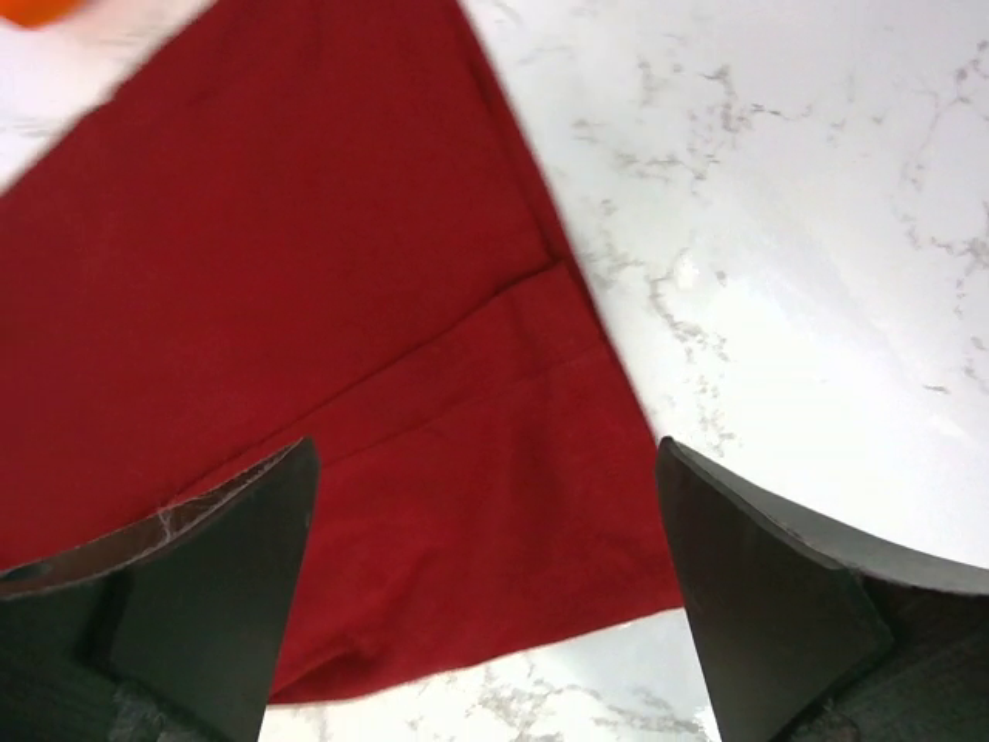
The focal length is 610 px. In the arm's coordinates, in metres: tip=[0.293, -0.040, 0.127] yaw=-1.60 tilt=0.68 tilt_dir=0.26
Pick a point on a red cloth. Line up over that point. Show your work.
Red cloth: at (300, 235)
Going straight down, the gripper lands at: (550, 360)
Offset right in the image: about -0.118 m
Offset up in the image: about 0.056 m
Image right, in the arm's axes = (cos(yaw), sin(yaw)) = (cos(-1.60), sin(-1.60)) = (-0.029, -1.000)
Image up, in the arm's axes = (-sin(yaw), cos(yaw)) = (1.000, -0.029)
Move = offset right * image right + offset up * image up = -0.118 * (-0.029, -1.000) + 0.056 * (1.000, -0.029) = (0.059, 0.116) m
Target = tip + move = (0.293, -0.040) + (0.059, 0.116) = (0.352, 0.076) m
Distance to move = sqrt(0.059^2 + 0.116^2) = 0.130 m
Already lined up (within 0.02 m)? 0.130 >= 0.02, so no
